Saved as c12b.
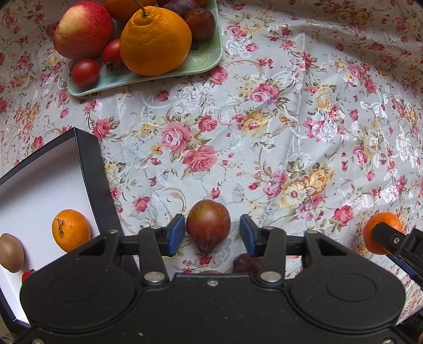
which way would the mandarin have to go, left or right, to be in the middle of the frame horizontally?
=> right
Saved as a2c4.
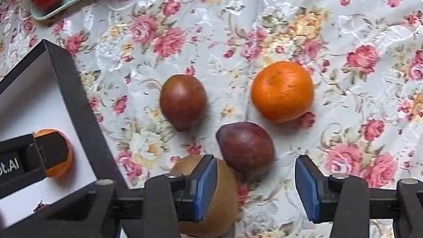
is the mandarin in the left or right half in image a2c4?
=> right
